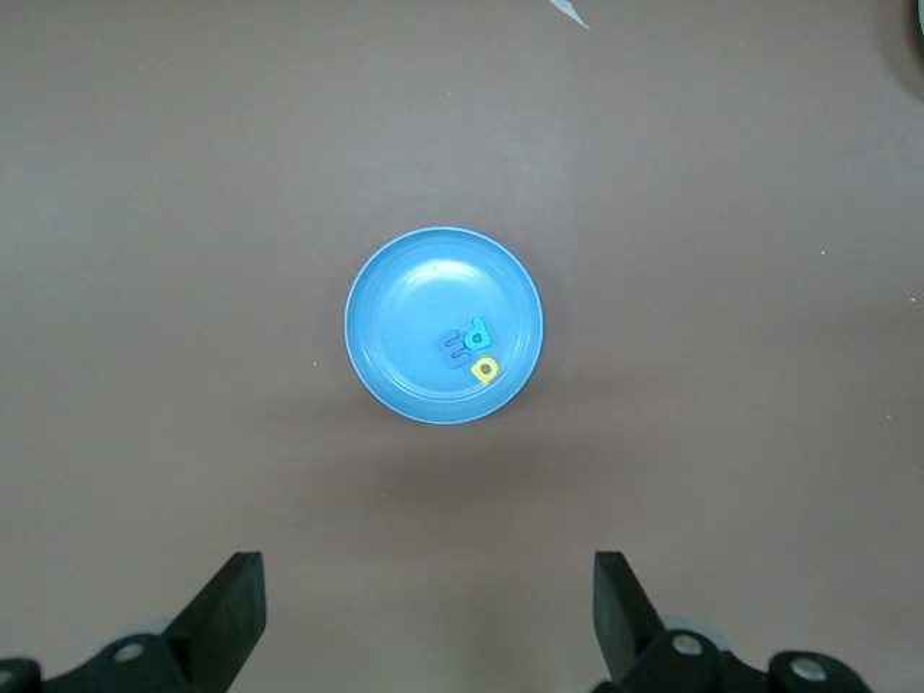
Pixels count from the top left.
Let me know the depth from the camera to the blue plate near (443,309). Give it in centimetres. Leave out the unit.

57.0

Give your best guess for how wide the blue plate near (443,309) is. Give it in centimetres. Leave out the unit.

19.5

